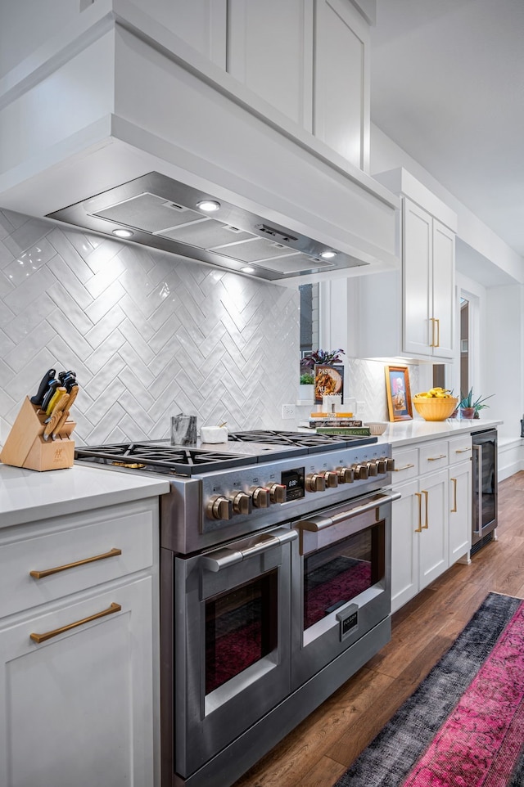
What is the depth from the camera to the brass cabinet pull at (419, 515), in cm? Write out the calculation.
Edges: (419, 492), (418, 533)
True span across the view ≈ 21.1 cm
Span in the image = √((419 - 418)² + (533 - 492)²) = 41 px
Focal length ≈ 520 px
Distance from the camera = focal length · true span / span in the image = 520 · 21.1 / 41 = 267.6 cm
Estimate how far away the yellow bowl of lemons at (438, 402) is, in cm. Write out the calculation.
Edges: (412, 401), (458, 401)
True span across the view ≈ 34.4 cm
Span in the image = 458 - 412 = 46 px
Distance from the camera = focal length · true span / span in the image = 520 · 34.4 / 46 = 388.9 cm
